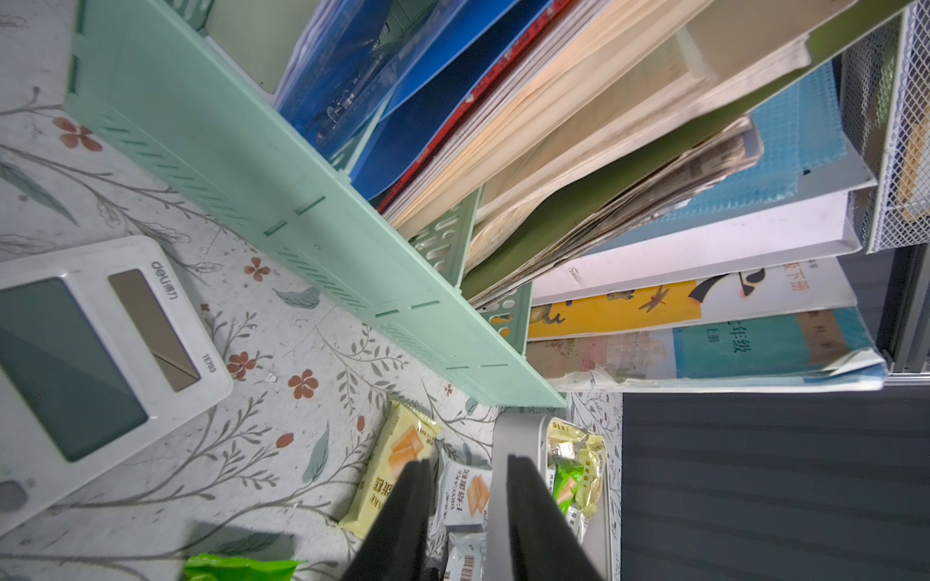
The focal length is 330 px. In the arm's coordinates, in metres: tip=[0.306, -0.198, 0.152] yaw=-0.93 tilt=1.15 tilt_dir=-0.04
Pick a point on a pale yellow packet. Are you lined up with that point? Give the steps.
Pale yellow packet: at (408, 432)
Where the gripper would land if it went straight down: (252, 443)
Error right in the picture ≈ 0.095 m
Error up in the picture ≈ 0.000 m
Picture right, in the arm's axes = (cos(yaw), sin(yaw)) = (cos(-0.93), sin(-0.93)) = (0.598, -0.802)
Picture up, in the arm's axes = (-sin(yaw), cos(yaw)) = (0.802, 0.598)
Move = error right * picture right + error up * picture up = 0.095 * (0.598, -0.802) + 0.000 * (0.802, 0.598) = (0.057, -0.076) m
New position = tip + move = (0.306, -0.198) + (0.057, -0.076) = (0.363, -0.274) m
Length of the move = sqrt(0.057^2 + (-0.076)^2) = 0.095 m
Lined up (within 0.02 m)? 0.095 >= 0.02, so no
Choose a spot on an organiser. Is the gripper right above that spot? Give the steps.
Organiser: at (156, 93)
Where the gripper would land if it went straight down: (252, 443)
Error right in the picture ≈ -0.077 m
Error up in the picture ≈ 0.120 m
Picture right, in the arm's axes = (cos(yaw), sin(yaw)) = (cos(-0.93), sin(-0.93)) = (0.598, -0.802)
Picture up, in the arm's axes = (-sin(yaw), cos(yaw)) = (0.802, 0.598)
Move = error right * picture right + error up * picture up = -0.077 * (0.598, -0.802) + 0.120 * (0.802, 0.598) = (0.050, 0.134) m
New position = tip + move = (0.306, -0.198) + (0.050, 0.134) = (0.356, -0.064) m
Length of the move = sqrt(0.050^2 + 0.134^2) = 0.143 m
Lined up (within 0.02 m)? 0.143 >= 0.02, so no
